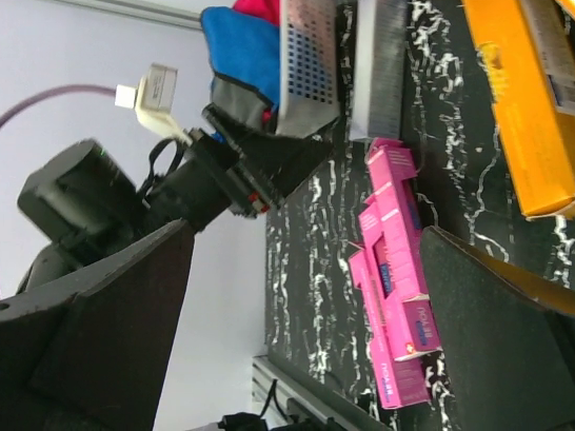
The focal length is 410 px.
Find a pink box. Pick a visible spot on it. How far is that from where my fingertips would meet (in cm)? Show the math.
Where the fingertips would meet: at (301, 236), depth ≈ 14.9 cm
Pink box: at (409, 319), depth ≈ 39.2 cm
Forward = object depth − fingertip depth = 39.2 − 14.9 = 24.3 cm
Right of the fingertips ≈ 10.0 cm
Down from the fingertips ≈ 11.1 cm
Distance = √(forward² + right² + down²) = √(24.3² + 10.0² + 11.1²) = 28.5 cm
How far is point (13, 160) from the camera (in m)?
0.74
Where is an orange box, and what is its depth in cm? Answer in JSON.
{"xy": [562, 172], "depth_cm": 24.6}
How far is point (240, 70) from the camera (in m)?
0.62
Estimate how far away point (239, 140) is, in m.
0.33
